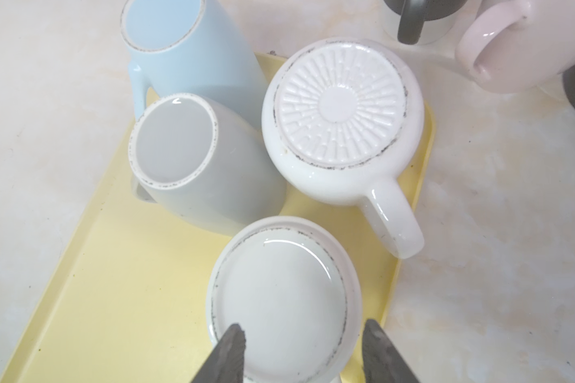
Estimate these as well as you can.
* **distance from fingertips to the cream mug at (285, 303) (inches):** 1.7
